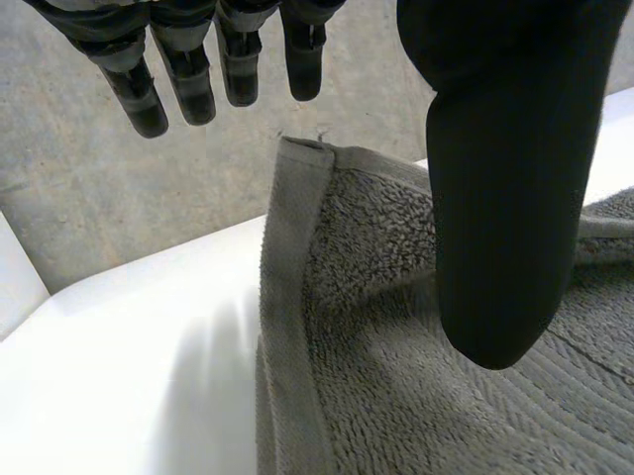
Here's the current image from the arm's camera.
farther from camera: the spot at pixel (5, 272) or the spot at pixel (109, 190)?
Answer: The spot at pixel (109, 190).
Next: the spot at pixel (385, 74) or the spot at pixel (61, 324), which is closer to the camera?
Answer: The spot at pixel (61, 324).
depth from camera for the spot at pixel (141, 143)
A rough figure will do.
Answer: 499 mm.
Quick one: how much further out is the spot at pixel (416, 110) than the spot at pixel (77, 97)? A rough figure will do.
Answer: 102 mm.
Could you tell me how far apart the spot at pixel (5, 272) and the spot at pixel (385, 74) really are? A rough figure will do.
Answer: 536 mm.
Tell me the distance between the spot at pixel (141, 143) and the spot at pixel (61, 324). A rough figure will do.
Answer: 241 mm.
